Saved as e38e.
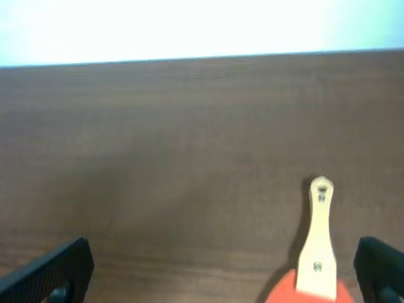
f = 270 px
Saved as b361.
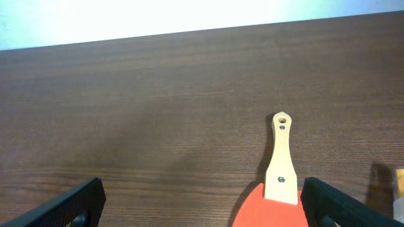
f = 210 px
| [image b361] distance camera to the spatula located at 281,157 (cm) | 25.2 |
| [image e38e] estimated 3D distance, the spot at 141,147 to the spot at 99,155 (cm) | 6.1 |
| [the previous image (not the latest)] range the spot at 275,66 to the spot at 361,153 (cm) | 23.6 |
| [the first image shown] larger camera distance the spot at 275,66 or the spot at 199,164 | spot at 275,66 |
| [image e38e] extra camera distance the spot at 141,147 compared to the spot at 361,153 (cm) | 6.1 |
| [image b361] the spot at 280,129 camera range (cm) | 27.9 |
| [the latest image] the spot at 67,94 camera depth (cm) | 41.9 |
